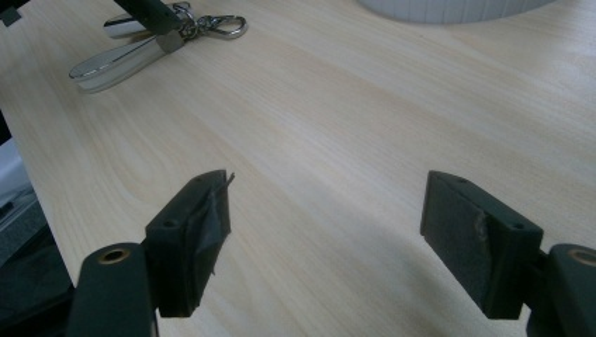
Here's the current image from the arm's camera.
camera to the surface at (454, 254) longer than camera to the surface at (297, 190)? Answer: no
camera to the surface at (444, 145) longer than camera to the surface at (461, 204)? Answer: yes
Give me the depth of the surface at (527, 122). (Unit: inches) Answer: 5.6 in or so.
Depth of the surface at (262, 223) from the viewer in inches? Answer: Maybe 6.0 in.
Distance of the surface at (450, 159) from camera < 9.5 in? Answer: yes
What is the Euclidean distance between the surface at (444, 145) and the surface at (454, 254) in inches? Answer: The distance is about 3.1 in.
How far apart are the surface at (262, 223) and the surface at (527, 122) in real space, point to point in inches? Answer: They're about 5.3 in apart.
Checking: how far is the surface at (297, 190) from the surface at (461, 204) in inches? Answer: roughly 3.5 in
